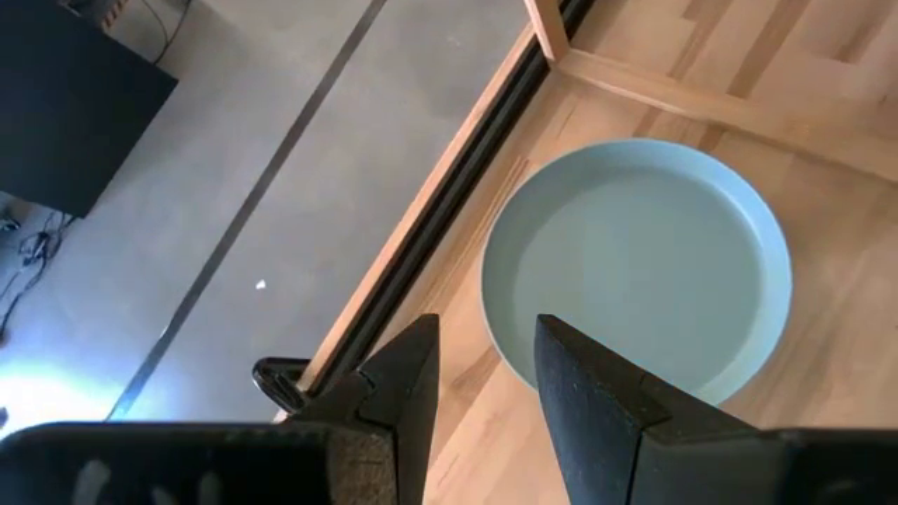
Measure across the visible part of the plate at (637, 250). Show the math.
Real size ≈ 18.4 cm
Edge pixels: (486, 251), (790, 282)
Apparent size = √((790 - 486)² + (282 - 251)²) = 306 px
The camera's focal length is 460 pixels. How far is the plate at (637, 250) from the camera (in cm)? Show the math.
Distance = focal length · real size / apparent size = 460 · 18.4 / 306 = 27.7 cm
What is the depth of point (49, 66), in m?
1.933
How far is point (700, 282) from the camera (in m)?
0.284
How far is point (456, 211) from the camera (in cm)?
36.8
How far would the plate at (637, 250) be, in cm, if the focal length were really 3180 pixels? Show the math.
Distance = focal length · real size / apparent size = 3180 · 18.4 / 306 = 191.2 cm
